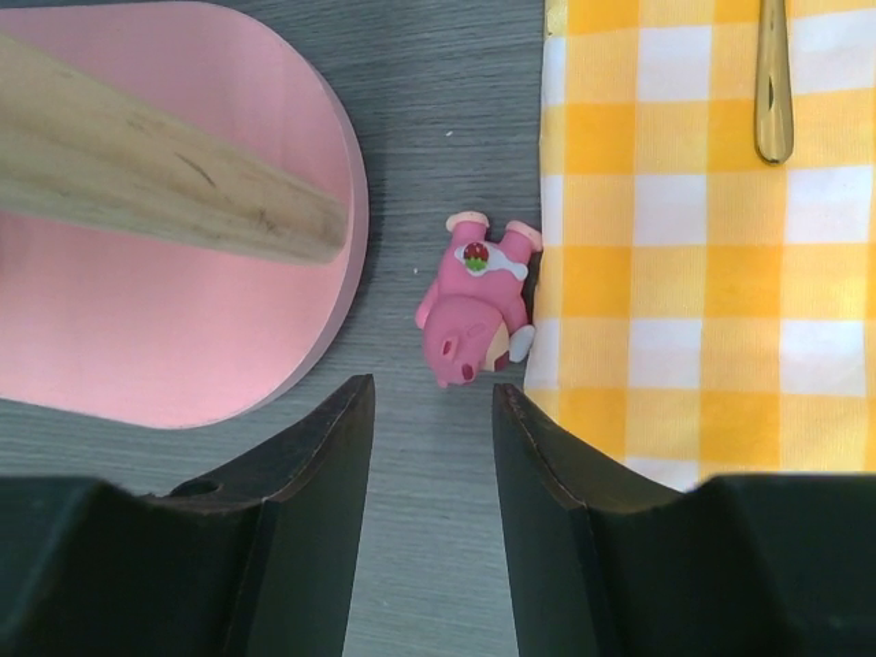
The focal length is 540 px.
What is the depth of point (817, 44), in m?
0.181
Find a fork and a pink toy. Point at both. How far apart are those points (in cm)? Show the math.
Fork: at (774, 82), depth: about 18.5 cm
Pink toy: at (475, 303), depth: about 19.0 cm
Offset in the image plane: about 12.9 cm
Depth offset = 19.0 - 18.5 = 0.5 cm
Distance = sqrt(offset in the image plane^2 + depth offset^2) = sqrt(12.9^2 + 0.5^2) = 12.9 cm
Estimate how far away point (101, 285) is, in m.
0.232
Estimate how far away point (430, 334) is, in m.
0.190
